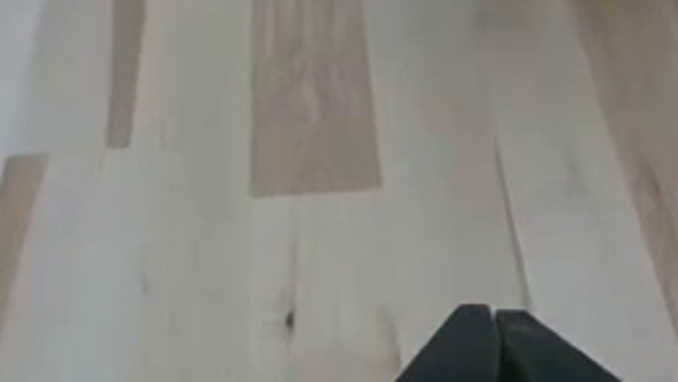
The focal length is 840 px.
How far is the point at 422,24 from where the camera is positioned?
0.348 m

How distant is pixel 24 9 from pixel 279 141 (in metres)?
0.133

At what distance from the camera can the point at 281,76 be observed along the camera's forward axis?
33.3 cm

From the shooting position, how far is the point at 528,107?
0.319m

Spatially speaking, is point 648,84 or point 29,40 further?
point 29,40

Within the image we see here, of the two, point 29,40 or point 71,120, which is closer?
point 71,120

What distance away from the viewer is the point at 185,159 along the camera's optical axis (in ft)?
1.017

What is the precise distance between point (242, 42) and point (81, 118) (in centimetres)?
6.9

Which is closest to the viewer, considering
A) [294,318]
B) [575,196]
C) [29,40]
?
[294,318]

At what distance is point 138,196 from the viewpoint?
0.301 metres

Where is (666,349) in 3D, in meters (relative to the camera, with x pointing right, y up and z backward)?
(0.103, -0.050, -0.256)

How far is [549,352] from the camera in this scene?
88 millimetres

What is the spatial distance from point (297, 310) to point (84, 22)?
165 mm

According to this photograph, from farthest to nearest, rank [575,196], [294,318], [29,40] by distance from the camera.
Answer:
1. [29,40]
2. [575,196]
3. [294,318]

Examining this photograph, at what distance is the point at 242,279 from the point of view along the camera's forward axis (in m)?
0.279

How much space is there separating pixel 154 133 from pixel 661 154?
187mm

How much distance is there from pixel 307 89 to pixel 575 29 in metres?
0.114

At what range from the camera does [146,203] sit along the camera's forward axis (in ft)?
0.983

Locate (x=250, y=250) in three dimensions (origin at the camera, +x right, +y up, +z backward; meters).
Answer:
(-0.029, -0.020, -0.286)

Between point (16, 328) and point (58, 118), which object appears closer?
point (16, 328)

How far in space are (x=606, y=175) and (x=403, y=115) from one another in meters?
0.078

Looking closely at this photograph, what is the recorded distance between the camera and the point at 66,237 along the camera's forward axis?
29.2cm

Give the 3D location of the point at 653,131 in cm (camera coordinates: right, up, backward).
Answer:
(11.9, 2.3, -30.9)
